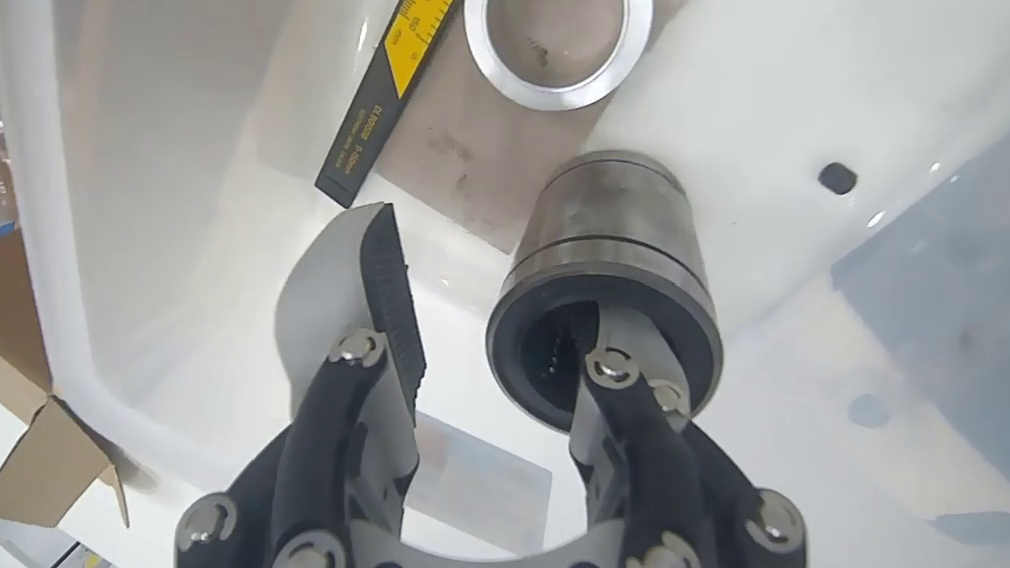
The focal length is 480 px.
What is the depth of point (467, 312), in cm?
19.8
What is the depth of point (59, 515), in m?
0.299
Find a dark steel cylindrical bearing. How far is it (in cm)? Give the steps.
Location: (609, 230)
Opposite edges: (498, 300), (706, 277)
Size in the image = √((706 − 498)² + (300 − 277)²) = 209 px
True size ≈ 5.0 cm
Distance = focal length × true size ÷ size in the image = 480 × 5.0 ÷ 209 = 11.5 cm
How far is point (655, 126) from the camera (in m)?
0.144
